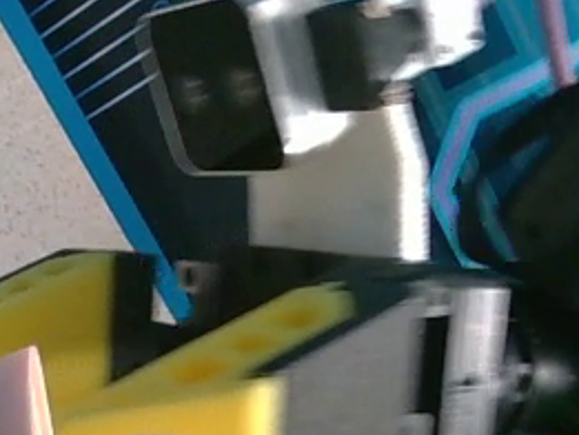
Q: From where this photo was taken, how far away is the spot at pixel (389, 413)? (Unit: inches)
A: 6.1
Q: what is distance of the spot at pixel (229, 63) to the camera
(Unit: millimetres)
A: 202
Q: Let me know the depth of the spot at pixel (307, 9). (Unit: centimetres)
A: 19.9
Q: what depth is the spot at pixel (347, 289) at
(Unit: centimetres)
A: 16.9
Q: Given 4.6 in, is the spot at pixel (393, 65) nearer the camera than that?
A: no
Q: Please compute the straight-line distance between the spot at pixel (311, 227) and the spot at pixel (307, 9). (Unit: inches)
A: 2.1
